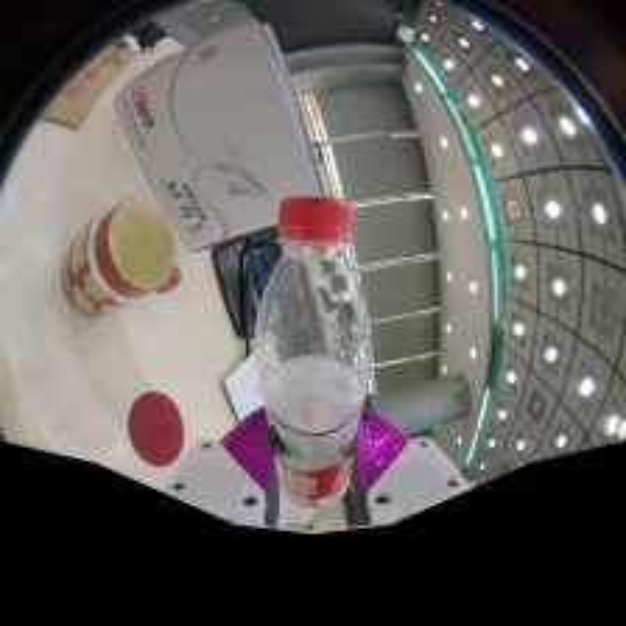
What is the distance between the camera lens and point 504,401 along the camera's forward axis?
2.603 meters

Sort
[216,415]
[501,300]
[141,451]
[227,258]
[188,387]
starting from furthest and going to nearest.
[501,300], [227,258], [216,415], [188,387], [141,451]

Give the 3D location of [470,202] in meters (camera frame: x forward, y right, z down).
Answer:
(2.735, 2.275, -1.586)

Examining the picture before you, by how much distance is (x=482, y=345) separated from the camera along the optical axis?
326.7 cm

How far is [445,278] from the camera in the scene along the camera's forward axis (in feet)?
14.852

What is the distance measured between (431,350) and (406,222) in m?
3.379

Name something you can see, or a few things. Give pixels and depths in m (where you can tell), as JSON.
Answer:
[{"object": "lid", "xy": [160, 426], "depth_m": 0.216}, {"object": "red cap", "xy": [311, 219]}, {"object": "clear plastic water bottle", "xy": [311, 342]}, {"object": "pink cup", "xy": [129, 258], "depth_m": 0.143}, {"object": "white table", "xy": [210, 350], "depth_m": 0.362}]

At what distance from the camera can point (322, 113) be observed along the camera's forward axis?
3.546 meters

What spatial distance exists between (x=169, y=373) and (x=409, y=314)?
5727 millimetres

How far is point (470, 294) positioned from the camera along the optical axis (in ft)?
11.471

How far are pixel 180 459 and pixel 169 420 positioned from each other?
0.055m

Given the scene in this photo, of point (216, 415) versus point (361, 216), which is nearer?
point (216, 415)

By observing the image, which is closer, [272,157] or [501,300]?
[272,157]

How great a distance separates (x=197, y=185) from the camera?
25.5 centimetres

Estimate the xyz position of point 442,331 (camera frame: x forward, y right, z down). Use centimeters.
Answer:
(518.4, 302.3, 46.0)

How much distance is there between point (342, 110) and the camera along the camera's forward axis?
3487 millimetres

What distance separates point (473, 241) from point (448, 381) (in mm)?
2693

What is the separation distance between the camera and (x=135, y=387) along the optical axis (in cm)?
19.8
